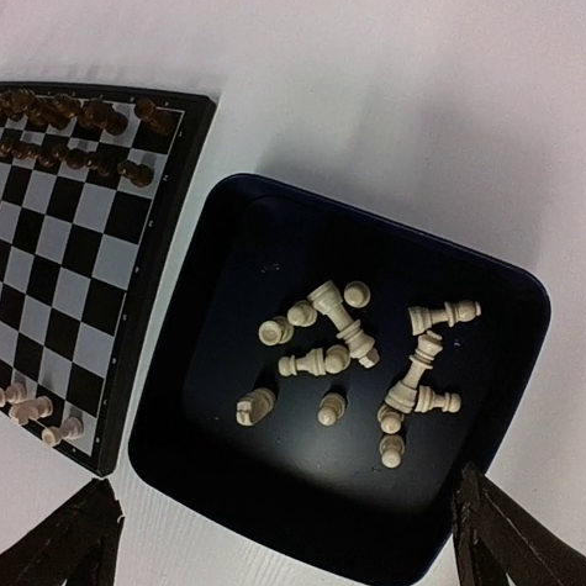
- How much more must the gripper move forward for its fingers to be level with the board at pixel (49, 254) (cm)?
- It's 21.2 cm.
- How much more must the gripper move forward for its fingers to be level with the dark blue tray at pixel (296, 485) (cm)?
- It's 11.3 cm.
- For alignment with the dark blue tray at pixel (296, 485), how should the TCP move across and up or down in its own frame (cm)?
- Go 0.9 cm right and 13.8 cm down.
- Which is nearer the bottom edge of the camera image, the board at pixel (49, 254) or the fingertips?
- The fingertips are nearer the bottom of the camera image than the board at pixel (49, 254).
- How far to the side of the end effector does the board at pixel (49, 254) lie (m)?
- Just about 0.176 m left.
